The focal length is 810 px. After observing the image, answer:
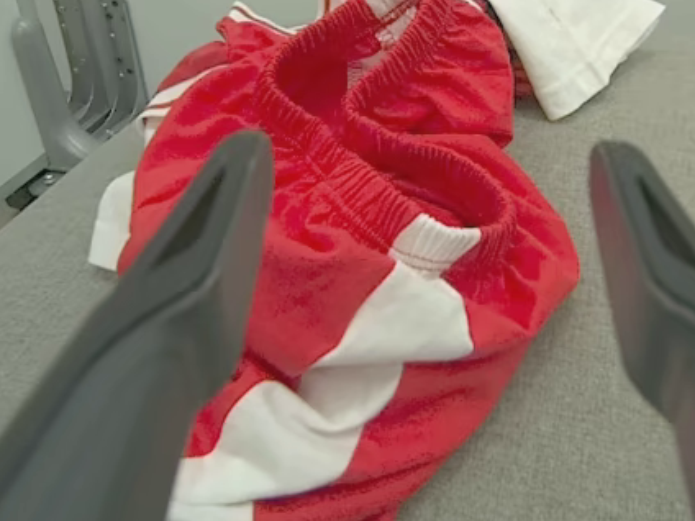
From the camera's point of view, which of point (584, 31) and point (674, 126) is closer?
point (674, 126)

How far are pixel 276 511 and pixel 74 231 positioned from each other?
19.4cm

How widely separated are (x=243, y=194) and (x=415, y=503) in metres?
0.173

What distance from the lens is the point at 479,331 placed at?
0.774 feet

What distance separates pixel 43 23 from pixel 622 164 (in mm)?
922

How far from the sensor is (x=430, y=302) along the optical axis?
0.227 meters

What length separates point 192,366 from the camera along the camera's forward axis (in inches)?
3.23

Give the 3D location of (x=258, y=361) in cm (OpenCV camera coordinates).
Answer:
(-2.5, 2.7, 23.6)

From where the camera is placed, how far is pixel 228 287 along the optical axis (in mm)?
86

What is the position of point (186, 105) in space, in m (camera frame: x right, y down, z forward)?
(-0.062, -0.060, 0.310)

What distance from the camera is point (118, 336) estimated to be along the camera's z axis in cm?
7.7

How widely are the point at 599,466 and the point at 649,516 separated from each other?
0.064ft

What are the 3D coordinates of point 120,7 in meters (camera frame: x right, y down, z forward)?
(-0.275, -0.307, 0.953)

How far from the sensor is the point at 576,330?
28.1cm

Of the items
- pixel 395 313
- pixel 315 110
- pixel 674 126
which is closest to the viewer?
pixel 395 313

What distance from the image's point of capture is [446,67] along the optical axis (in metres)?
0.308

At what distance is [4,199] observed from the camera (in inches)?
35.45

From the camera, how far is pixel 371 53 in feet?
1.037

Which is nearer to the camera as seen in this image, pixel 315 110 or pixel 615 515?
pixel 615 515

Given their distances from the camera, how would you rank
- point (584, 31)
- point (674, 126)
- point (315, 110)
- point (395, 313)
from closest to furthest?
point (395, 313) < point (315, 110) < point (674, 126) < point (584, 31)

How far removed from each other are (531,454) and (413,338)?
5.7cm

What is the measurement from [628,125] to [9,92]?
70.6 centimetres

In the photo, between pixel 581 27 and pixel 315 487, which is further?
pixel 581 27
